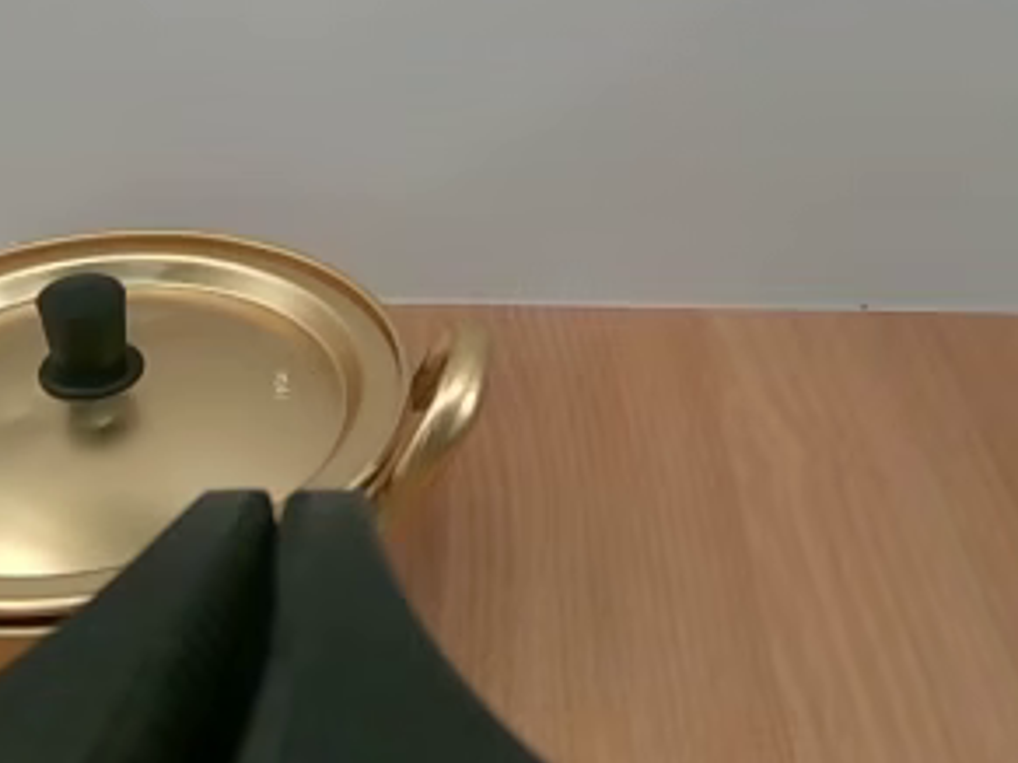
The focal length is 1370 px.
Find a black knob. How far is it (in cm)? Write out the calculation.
Pixel: (85, 330)
Endpoints: (86, 270), (92, 400)
Size in pixels = √((92 − 86)² + (400 − 270)²) = 130 px
Actual size ≈ 3.3 cm
Depth = focal length × actual size / size in pixels = 1370 × 3.3 / 130 = 34.8 cm
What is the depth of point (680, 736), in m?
0.348
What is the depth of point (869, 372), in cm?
48.9
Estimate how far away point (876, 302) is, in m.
0.525
